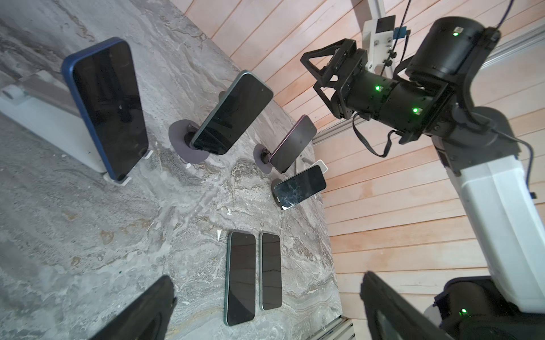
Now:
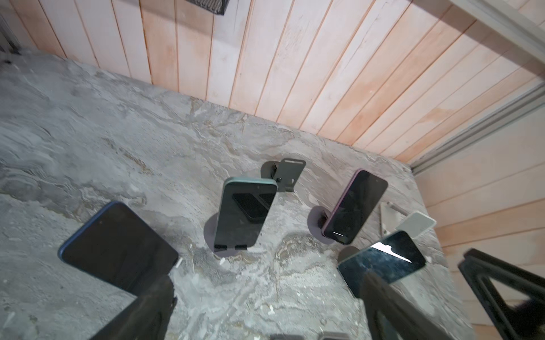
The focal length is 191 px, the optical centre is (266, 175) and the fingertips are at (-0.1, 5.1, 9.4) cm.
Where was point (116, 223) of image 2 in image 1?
[115, 70]
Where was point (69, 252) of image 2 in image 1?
[78, 70]
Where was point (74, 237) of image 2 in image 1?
[84, 56]
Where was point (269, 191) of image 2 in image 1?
[265, 97]
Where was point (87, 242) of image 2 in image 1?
[94, 71]
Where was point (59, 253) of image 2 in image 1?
[69, 70]
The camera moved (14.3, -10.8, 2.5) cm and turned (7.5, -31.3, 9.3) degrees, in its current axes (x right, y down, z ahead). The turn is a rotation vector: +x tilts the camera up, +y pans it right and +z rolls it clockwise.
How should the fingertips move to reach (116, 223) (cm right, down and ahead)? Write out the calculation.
Same point in image 1: (115, 70)
Lens distortion: small
Corrected for the turn = (115, 70) rotated by (-7.5, 31.3, -9.3) degrees = (237, 131)
Shift in x = 237 − 116 = 121 px
Pixels from centre = 237 − 266 = -29 px
Depth = (focal length × move right − pixels from centre × move ahead) / shift = (191 × 14.3 − (-29) × 2.5) / 121 = (2731.3 − (-72.5)) / 121 = 2803.8 / 121 = 23.2 cm
Right of the camera ≈ -18.3 cm
Down from the camera ≈ 5.3 cm
Offset = (right, down, depth) − fingertips = (-18.3, 5.3, 23.2) − (-0.1, 5.1, 9.4) = (-18.2, 0.2, 13.8) cm
Is that point where the fingertips would close? no
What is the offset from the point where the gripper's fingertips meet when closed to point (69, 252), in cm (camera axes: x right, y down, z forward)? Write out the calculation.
Same point in image 1: (78, 70)
Lens distortion: small
Corrected for the turn = (78, 70) rotated by (-7.5, 31.3, -9.3) degrees = (217, 139)
Shift in x = 217 − 69 = 148 px
Pixels from centre = 217 − 266 = -49 px
Depth = (focal length × move right − pixels from centre × move ahead) / shift = (191 × 14.3 − (-49) × 2.5) / 148 = (2731.3 − (-122.5)) / 148 = 2853.8 / 148 = 19.3 cm
Right of the camera ≈ -20.0 cm
Down from the camera ≈ 7.2 cm
Offset = (right, down, depth) − fingertips = (-20.0, 7.2, 19.3) − (-0.1, 5.1, 9.4) = (-19.9, 2.1, 9.9) cm
Is that point where the fingertips would close? no
